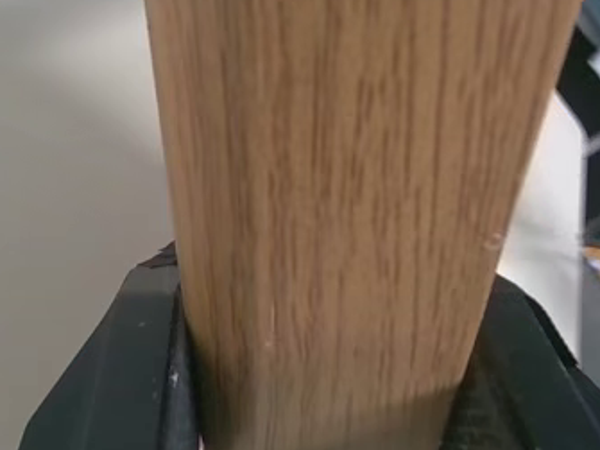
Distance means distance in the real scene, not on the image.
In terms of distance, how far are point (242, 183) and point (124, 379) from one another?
0.021 m

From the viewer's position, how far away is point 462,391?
0.237ft

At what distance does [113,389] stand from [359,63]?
35 millimetres

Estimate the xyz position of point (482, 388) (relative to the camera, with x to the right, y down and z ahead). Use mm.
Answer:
(17, 15, 68)

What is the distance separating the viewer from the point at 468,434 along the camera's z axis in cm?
7.2

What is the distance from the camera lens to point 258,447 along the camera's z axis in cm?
7.6

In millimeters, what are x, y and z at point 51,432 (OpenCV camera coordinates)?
(-22, 18, 61)

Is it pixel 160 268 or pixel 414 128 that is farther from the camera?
pixel 160 268

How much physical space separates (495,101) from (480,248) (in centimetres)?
1.3

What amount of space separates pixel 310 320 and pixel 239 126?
0.019 meters

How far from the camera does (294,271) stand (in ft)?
0.201

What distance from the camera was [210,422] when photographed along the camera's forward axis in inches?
3.04

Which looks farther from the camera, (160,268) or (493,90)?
(160,268)

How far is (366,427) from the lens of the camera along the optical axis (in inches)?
2.92

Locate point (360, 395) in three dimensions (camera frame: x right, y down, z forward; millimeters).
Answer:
(6, 17, 71)

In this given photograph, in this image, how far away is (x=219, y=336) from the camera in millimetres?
67

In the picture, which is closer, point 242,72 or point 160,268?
point 242,72

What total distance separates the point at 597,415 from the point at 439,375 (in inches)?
0.55

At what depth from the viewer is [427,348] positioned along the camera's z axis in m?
0.068

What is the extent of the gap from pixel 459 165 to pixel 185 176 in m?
0.023

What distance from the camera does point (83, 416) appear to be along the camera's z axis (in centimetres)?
6.1
